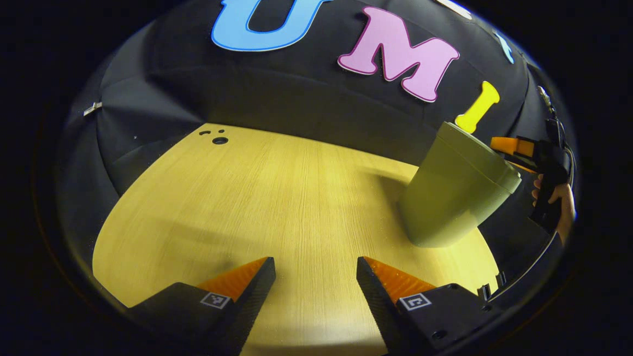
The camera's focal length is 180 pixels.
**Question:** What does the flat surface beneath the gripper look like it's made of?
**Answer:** Light wood or wood-look laminate

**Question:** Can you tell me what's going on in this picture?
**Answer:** A fisheye view from a gripper shows its two orange-and-black fingers over a light wood-grain surface, with a green container at the right and big colorful letters on a dark backdrop.

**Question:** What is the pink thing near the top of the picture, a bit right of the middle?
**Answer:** A letter M

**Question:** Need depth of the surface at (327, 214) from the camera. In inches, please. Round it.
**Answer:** 15 in

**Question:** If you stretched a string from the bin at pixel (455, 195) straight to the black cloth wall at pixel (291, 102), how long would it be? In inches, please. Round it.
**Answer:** 21 in

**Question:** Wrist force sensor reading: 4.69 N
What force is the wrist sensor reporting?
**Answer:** 4.69 N

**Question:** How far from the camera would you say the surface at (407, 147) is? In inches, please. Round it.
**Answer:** 24 in

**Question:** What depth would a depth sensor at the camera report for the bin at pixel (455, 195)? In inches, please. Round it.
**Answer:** 10 in

